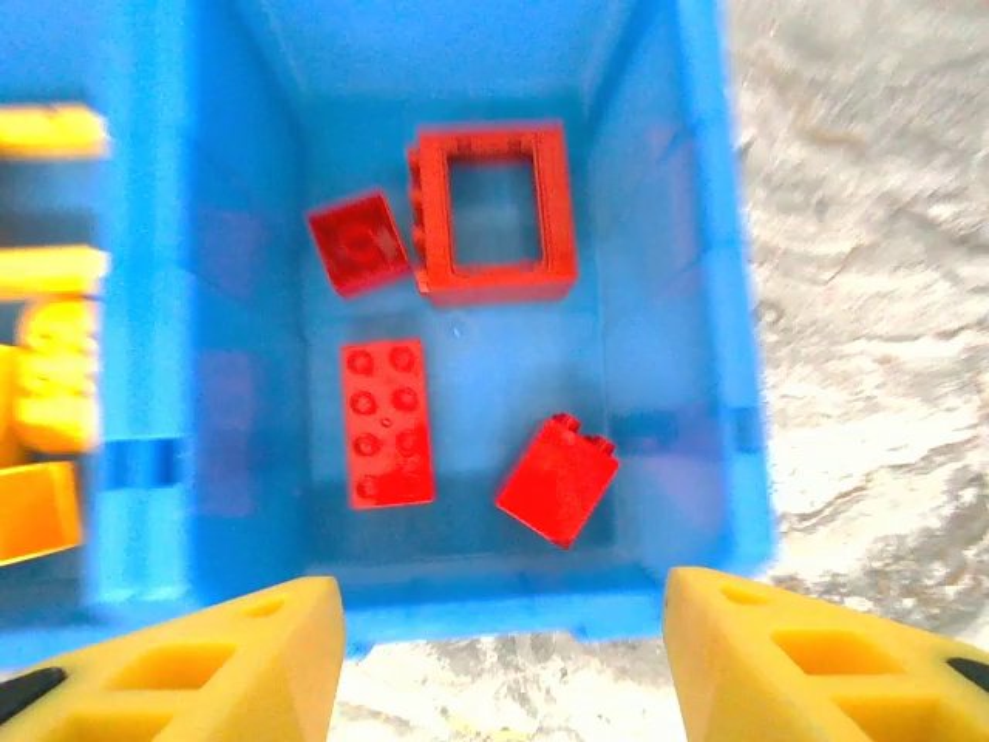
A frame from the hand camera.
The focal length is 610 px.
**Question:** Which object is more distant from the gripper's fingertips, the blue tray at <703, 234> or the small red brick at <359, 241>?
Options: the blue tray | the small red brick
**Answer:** the small red brick

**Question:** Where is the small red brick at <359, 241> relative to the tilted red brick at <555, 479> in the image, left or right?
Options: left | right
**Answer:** left

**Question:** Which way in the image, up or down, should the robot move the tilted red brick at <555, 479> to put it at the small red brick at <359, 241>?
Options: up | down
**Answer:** up

